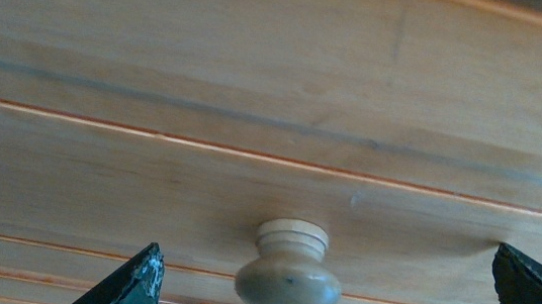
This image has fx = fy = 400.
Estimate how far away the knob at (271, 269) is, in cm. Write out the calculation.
Real span ~ 1.9 cm
Endpoints: (241, 269), (326, 269)
Apparent span = 326 - 241 = 85 px
Distance from the camera = focal length * real span / apparent span = 400 * 1.9 / 85 = 8.9 cm
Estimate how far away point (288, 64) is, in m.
0.06
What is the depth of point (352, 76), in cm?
6.0
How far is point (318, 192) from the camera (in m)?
0.09
